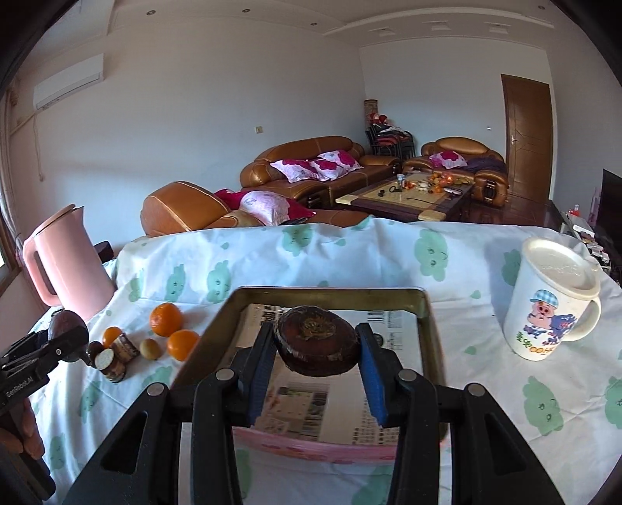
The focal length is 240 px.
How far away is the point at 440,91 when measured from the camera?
2.78 meters

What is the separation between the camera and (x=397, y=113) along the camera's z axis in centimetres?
350.9

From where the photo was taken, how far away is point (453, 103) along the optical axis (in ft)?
9.02

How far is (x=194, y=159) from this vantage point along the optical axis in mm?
2105

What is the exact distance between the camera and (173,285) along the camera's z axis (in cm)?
34.2

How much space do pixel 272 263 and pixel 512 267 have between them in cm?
31.6

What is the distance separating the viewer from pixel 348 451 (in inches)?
4.15

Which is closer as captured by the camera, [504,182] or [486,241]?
[486,241]

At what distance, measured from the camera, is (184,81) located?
166.0 centimetres

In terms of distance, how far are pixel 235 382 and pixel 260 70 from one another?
338.0 centimetres

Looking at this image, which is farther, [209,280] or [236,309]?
[209,280]

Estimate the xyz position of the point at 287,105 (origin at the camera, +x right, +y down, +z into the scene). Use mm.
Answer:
(-355, -2188, 2678)

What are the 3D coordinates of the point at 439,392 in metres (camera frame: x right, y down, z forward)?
(0.045, 0.044, 0.068)

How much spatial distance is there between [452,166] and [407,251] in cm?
327.7

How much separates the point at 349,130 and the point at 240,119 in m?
2.06

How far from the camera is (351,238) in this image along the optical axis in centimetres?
29.2

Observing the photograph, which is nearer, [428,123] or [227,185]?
[227,185]

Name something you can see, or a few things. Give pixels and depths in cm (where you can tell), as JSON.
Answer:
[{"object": "small yellow-green fruit", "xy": [151, 349], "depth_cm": 22.2}, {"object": "white lidded mug", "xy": [552, 299]}, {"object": "flat dark brown fruit", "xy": [317, 345], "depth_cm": 9.8}, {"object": "white cloth", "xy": [428, 253], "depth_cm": 26.6}, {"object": "box", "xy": [330, 299], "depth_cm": 24.2}]
